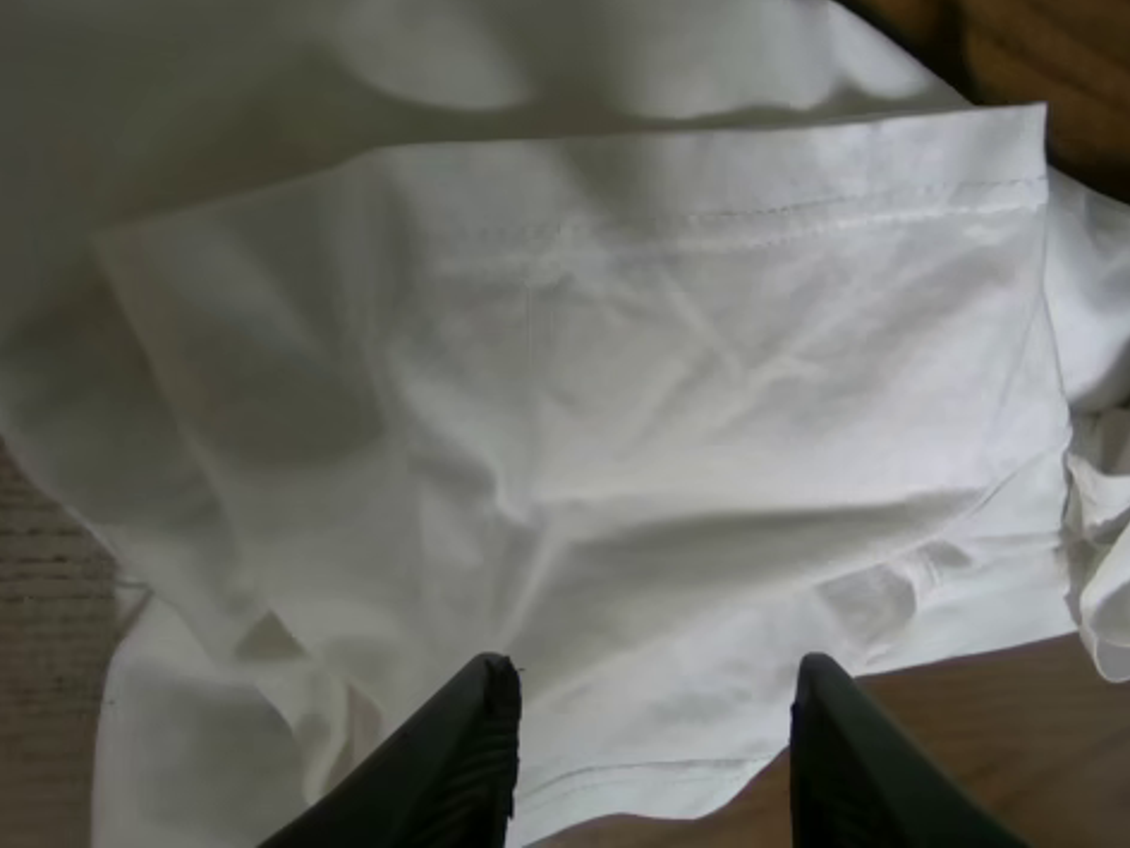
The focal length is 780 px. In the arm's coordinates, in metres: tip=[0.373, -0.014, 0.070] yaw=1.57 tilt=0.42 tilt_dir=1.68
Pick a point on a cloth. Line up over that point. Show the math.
Cloth: at (544, 324)
Spot straight below the gripper: (494, 454)
Gap right in the picture ≈ 0.011 m
Gap up in the picture ≈ 0.025 m
Picture right, in the arm's axes = (cos(yaw), sin(yaw)) = (cos(1.57), sin(1.57)) = (0.001, 1.000)
Picture up, in the arm's axes = (-sin(yaw), cos(yaw)) = (-1.000, 0.001)
Move = gap right × picture right + gap up × picture up = 0.011 × (0.001, 1.000) + 0.025 × (-1.000, 0.001) = (-0.025, 0.011) m
Goal = tip + move = (0.373, -0.014) + (-0.025, 0.011) = (0.348, -0.003) m
Length of the move = √((-0.025)² + 0.011²) = 0.027 m
Lined up before moving (within 0.02 m)? 0.027 ≥ 0.02, so no
